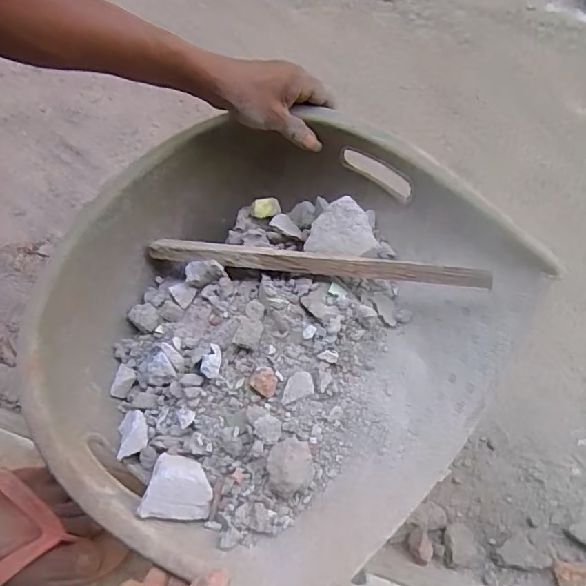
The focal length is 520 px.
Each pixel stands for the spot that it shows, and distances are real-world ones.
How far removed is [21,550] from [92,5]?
0.453 metres

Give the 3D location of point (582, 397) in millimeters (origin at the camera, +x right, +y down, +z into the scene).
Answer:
(420, 151, 733)

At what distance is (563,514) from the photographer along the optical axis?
671mm

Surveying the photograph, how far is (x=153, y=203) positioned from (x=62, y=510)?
1.029ft

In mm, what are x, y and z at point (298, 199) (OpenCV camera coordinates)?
(8, -107, 593)

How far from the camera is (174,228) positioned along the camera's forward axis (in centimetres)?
59.1

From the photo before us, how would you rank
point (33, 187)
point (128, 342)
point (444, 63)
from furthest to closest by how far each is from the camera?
point (444, 63) → point (33, 187) → point (128, 342)

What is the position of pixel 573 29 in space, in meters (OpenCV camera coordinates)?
(0.673, -0.631, 1.193)

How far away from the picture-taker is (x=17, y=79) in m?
1.023

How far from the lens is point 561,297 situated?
79.2 cm

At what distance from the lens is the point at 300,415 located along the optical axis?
445 mm

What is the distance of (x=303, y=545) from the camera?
393 millimetres

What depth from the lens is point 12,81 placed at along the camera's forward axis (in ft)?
3.346

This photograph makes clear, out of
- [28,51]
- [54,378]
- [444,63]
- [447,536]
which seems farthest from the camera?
[444,63]

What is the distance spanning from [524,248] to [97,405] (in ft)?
1.371

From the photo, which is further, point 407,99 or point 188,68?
point 407,99

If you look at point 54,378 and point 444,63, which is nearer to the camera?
point 54,378

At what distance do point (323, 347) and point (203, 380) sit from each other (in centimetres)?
11.3

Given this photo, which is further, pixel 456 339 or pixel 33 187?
pixel 33 187

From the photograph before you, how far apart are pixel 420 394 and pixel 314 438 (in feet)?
0.328

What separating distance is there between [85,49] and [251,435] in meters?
0.343

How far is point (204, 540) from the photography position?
402 millimetres

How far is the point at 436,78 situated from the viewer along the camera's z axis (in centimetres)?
102.8
